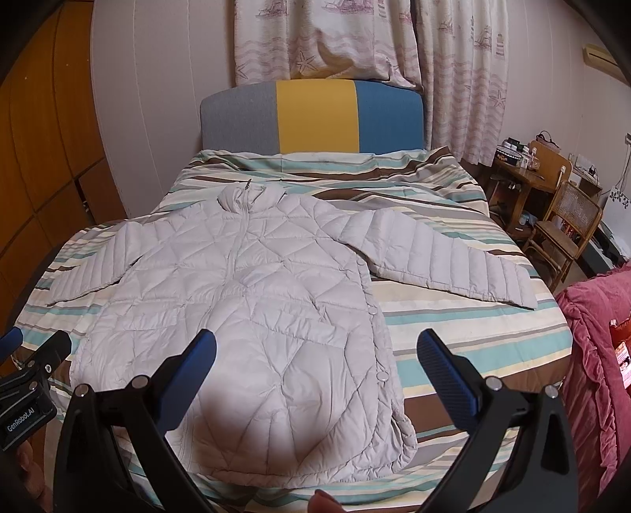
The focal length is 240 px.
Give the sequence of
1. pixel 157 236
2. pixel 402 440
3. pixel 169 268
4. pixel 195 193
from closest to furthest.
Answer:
pixel 402 440
pixel 169 268
pixel 157 236
pixel 195 193

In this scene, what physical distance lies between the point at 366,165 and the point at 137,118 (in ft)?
4.82

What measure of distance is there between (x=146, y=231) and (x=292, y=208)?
37.0 centimetres

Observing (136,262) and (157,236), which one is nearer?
(136,262)

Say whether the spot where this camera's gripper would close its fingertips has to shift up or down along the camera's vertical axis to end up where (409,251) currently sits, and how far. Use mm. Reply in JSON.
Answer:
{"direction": "up", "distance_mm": 63}

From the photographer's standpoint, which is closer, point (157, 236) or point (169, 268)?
point (169, 268)

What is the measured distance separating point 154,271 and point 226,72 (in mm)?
1247

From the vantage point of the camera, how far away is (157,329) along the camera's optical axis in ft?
1.00

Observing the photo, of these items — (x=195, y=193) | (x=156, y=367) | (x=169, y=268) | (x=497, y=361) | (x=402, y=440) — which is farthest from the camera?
(x=195, y=193)

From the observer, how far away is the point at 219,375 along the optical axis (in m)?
0.25

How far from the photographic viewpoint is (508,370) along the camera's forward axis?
10.40 inches

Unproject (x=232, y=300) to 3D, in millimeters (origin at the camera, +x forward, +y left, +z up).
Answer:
(328, 117, -50)

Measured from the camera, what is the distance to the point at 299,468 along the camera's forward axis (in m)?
0.19

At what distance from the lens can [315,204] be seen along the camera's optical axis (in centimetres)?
56.0

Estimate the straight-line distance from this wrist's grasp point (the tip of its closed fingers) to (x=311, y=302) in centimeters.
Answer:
21.7

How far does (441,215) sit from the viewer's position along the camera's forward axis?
586 millimetres

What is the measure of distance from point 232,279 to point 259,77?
3.929 feet

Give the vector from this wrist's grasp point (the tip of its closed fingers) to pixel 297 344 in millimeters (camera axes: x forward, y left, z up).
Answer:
(162, 23, -62)

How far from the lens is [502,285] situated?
38.7 centimetres

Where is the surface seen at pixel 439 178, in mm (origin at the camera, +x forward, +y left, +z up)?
(920, -552, 378)

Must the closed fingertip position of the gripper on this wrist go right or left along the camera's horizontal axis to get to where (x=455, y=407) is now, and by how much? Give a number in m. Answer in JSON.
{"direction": "right", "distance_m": 0.050}

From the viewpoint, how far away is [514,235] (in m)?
1.24

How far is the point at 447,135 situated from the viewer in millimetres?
1108

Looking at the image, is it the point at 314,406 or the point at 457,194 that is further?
the point at 457,194

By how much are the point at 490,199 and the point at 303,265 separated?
1.66m

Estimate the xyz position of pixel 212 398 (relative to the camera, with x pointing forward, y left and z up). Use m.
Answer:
(0.229, 0.116, -0.152)

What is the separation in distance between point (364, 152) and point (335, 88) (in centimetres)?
35.6
